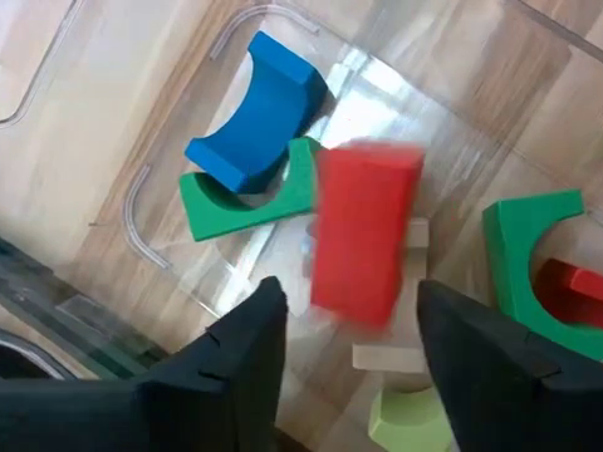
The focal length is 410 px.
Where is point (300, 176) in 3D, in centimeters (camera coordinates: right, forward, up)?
(0.0, 16.6, 2.0)

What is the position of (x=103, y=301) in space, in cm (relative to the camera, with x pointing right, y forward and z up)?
(-11.1, 23.0, -4.3)

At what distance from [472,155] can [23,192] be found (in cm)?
24.5

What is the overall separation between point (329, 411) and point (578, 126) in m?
0.176

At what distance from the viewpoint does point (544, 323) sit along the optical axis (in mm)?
141

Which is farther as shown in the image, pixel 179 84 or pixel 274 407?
pixel 179 84

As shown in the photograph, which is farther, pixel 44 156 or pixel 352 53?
pixel 44 156

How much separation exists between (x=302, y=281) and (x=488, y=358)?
5.37 inches

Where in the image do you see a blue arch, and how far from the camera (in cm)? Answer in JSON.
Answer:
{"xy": [254, 114], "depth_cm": 18.1}

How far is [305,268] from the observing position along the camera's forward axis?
0.659 ft

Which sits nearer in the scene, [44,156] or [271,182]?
[271,182]

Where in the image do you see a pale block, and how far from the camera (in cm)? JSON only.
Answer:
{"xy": [392, 358], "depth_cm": 17.5}

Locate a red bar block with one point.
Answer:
(363, 232)

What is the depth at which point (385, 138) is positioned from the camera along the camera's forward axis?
189mm

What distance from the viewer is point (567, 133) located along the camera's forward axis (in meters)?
0.171

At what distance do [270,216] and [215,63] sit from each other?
9.1 centimetres

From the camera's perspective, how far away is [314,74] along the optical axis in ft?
0.556

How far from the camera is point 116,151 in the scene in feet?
0.729

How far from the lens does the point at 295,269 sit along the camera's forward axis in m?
0.202

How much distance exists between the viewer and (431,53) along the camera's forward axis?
0.182 m
